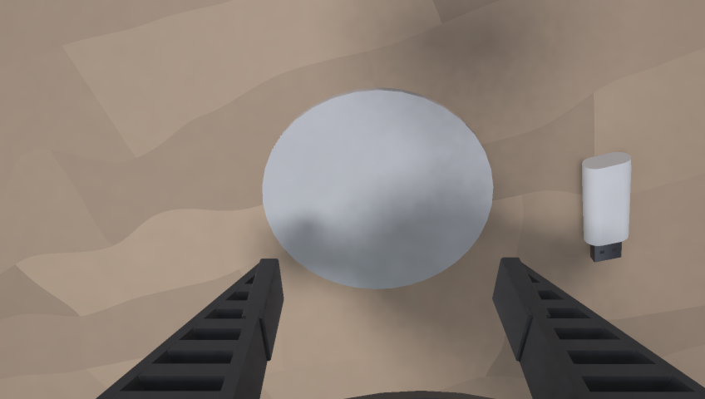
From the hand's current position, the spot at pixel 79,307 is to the left.
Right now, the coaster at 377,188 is five centimetres from the gripper tips.
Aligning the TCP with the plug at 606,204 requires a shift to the right.
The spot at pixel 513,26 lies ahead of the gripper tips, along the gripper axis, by five centimetres.
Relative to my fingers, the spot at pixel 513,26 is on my right.
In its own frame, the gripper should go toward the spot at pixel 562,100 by seven centimetres to the right and five centimetres up.
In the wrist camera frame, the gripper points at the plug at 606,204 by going up.
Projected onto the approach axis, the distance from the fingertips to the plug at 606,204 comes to four centimetres.
